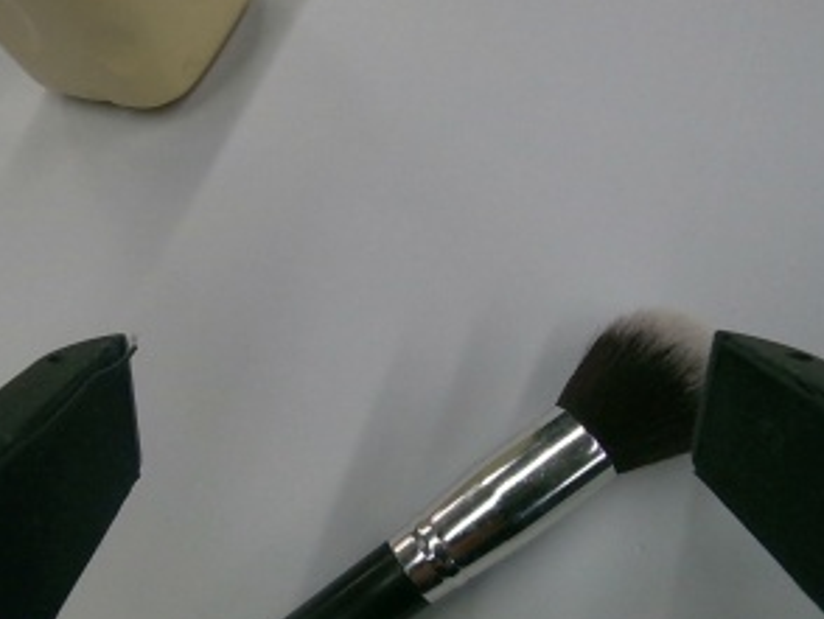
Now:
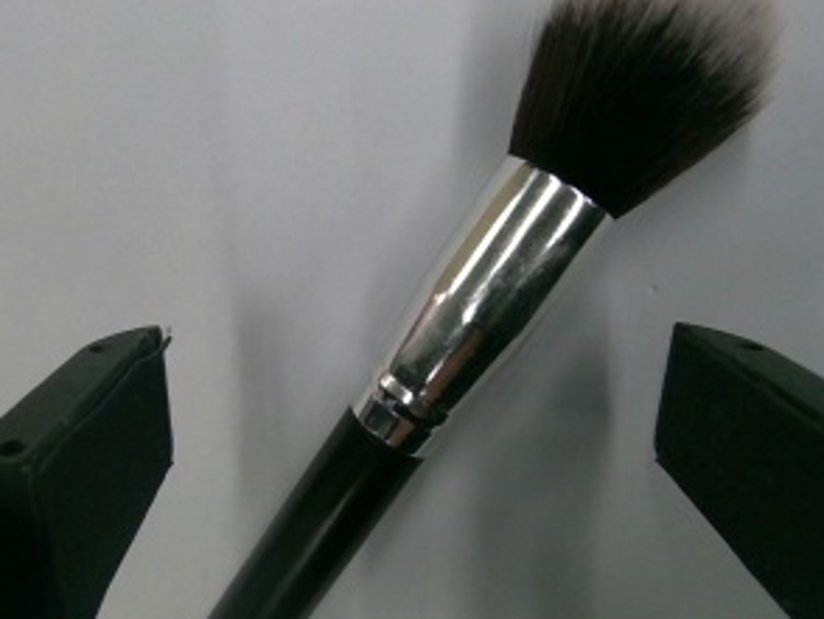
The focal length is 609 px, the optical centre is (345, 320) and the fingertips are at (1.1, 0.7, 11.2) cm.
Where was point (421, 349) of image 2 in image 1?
[457, 512]
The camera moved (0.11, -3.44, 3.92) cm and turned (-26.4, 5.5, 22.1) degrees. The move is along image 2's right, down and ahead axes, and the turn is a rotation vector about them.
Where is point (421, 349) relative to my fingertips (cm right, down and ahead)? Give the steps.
Match in image 1: (457, 512)
Lens distortion: small
With the camera's turn undone = (457, 512) rotated by (26.4, -5.5, -22.1) degrees = (404, 187)
Parallax in y = 187 - 349 = -162 px
Pixels from centre = 187 - 320 = -133 px
Depth = (focal length * move down - pixels from centre * move ahead) / parallax = (609 * (-3.44) - (-133) * 3.92) / (-162) = (-2094.96 - (-521.36)) / (-162) = -1573.6 / (-162) = 9.7 cm
Right of the camera = (x - centre x) * depth / focal length = (421 - 345) * 9.7 / 609 = 1.2 cm
Down from the camera = (y - centre y) * depth / focal length = (349 - 320) * 9.7 / 609 = 0.5 cm
From the fingertips = (right, down, depth) - fingertips = (1.2, 0.5, 9.7) - (1.1, 0.7, 11.2) = (0.1, -0.2, -1.5) cm
If I closed now, would that point be between the fingertips? yes
